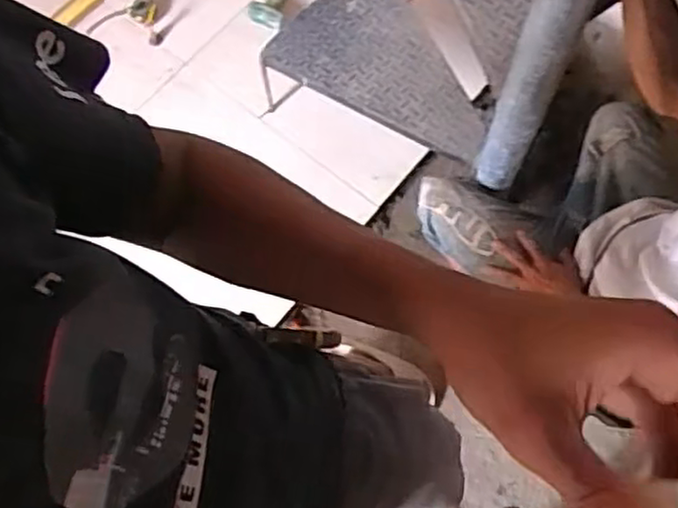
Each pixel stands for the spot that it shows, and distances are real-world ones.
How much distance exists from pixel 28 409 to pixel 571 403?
7.66 inches

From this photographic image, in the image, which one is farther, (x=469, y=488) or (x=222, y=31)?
(x=222, y=31)

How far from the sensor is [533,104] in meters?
1.037

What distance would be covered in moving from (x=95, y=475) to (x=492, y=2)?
108.9 centimetres

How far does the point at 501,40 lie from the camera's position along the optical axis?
3.874 feet

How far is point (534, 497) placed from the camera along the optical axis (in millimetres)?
1345

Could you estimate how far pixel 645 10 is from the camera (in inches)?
33.93

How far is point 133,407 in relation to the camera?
311mm

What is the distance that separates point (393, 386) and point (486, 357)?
39.8 cm

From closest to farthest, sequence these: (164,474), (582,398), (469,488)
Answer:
(582,398) → (164,474) → (469,488)

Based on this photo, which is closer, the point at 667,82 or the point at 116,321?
the point at 116,321

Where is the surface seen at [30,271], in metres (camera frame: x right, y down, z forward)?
(-0.110, 0.006, 0.245)

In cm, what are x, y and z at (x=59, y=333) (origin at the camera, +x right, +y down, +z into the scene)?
(-10.5, 3.0, 25.9)

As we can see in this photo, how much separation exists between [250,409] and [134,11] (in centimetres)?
151.9

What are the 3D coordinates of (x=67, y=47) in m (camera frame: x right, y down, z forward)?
(-0.145, -0.110, 0.363)

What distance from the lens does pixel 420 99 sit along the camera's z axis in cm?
137.4

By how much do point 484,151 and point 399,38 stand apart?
0.354 metres

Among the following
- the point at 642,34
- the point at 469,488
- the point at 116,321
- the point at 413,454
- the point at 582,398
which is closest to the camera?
the point at 582,398

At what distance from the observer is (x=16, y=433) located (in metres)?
0.249

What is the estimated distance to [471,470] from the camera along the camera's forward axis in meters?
1.376

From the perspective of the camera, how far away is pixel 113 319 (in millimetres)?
290

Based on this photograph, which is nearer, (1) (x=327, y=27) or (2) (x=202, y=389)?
(2) (x=202, y=389)

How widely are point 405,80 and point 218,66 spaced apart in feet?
1.872
